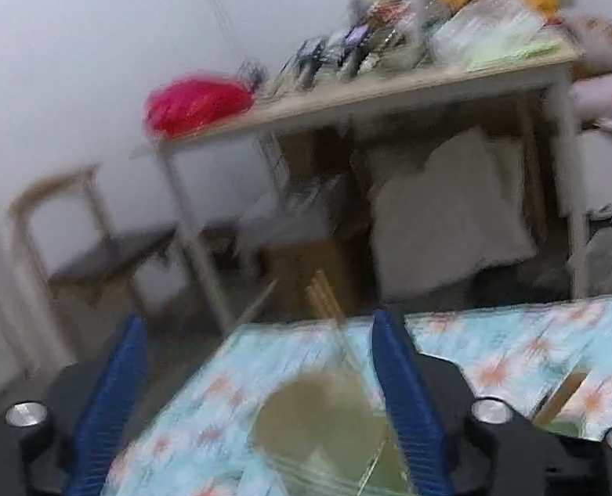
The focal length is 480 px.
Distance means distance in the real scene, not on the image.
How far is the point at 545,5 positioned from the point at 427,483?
1.722 metres

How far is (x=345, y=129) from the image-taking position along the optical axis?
89.44 inches

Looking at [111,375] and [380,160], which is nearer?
[111,375]

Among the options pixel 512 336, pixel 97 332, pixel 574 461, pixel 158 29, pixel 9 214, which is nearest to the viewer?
pixel 574 461

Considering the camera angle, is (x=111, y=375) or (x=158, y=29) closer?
(x=111, y=375)

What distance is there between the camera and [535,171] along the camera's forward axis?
154.2 cm

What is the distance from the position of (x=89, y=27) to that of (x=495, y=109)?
1.712 m

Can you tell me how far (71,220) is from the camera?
1.669 meters

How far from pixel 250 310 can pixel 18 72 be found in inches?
48.88

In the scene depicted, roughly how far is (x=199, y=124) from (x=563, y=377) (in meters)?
1.107

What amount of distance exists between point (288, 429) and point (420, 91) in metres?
0.831

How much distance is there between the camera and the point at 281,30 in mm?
2338

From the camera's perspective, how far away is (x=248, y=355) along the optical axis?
2.051ft

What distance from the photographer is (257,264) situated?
204.1 centimetres

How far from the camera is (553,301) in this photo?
1289mm

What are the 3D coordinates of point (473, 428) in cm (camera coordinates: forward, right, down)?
(7.9, 3.0, 3.2)

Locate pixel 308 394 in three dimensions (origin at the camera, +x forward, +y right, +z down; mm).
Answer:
(261, 2, 82)

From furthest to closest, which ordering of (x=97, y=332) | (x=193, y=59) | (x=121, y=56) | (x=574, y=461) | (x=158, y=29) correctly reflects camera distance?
(x=193, y=59) > (x=158, y=29) > (x=121, y=56) > (x=97, y=332) > (x=574, y=461)

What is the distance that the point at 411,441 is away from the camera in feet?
0.294

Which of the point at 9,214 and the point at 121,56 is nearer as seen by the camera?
the point at 9,214

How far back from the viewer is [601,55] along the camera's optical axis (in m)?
1.563

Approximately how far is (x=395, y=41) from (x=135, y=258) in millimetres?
1033

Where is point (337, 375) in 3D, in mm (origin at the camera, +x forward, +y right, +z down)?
(271, 19, 73)
